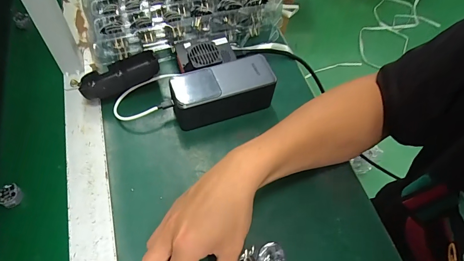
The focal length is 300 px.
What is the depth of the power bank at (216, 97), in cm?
38.7
